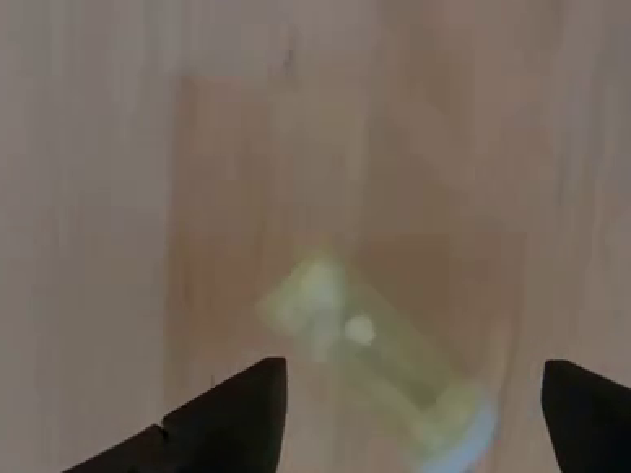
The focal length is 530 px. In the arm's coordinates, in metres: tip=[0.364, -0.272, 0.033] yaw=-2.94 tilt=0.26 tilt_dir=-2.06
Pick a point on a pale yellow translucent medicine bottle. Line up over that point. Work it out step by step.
Pale yellow translucent medicine bottle: at (326, 309)
Spot straight below the gripper: (388, 343)
Error right in the picture: about -0.017 m
Error up in the picture: about 0.010 m
Picture right, in the arm's axes = (cos(yaw), sin(yaw)) = (cos(-2.94), sin(-2.94)) = (-0.980, -0.200)
Picture up, in the arm's axes = (-sin(yaw), cos(yaw)) = (0.200, -0.980)
Move = error right * picture right + error up * picture up = -0.017 * (-0.980, -0.200) + 0.010 * (0.200, -0.980) = (0.019, -0.006) m
Goal = tip + move = (0.364, -0.272) + (0.019, -0.006) = (0.383, -0.278) m
Distance to move = sqrt(0.019^2 + (-0.006)^2) = 0.01992 m
Lined up to begin with (within 0.02 m)? 0.01992 < 0.02, so yes
